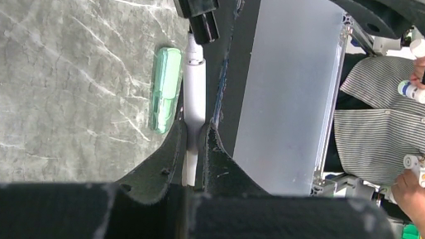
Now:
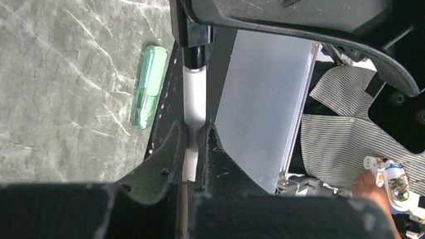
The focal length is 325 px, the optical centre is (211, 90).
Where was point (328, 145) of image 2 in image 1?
[365, 140]
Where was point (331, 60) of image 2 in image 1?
[363, 52]
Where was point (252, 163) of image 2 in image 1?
[283, 163]
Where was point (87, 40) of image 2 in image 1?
[96, 46]
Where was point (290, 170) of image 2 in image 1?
[326, 169]
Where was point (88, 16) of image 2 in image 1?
[96, 22]
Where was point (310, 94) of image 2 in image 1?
[341, 88]
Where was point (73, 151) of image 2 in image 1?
[91, 159]
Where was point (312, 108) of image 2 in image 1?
[344, 103]
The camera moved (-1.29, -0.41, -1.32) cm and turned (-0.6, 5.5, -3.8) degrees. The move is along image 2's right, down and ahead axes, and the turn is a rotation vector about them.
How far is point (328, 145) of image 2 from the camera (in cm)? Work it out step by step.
In image 1: (365, 140)
Lens distortion: small
With the camera's turn undone = (365, 140) rotated by (0.6, -5.5, 3.8) degrees = (325, 143)
Parallax in x = 325 - 328 = -3 px, too small to triangulate
Depth: about 100.1 cm
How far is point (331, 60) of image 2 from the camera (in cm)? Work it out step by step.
In image 1: (363, 52)
Lens distortion: small
With the camera's turn undone = (363, 52) rotated by (0.6, -5.5, 3.8) degrees = (329, 59)
Parallax in x = 329 - 331 = -2 px, too small to triangulate
Depth: about 102.9 cm
